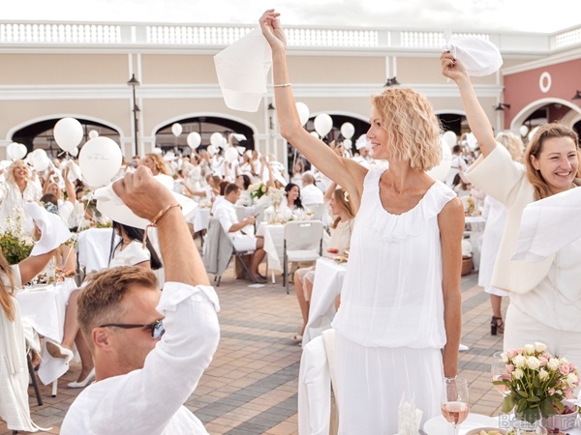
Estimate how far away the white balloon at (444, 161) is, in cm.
546.5
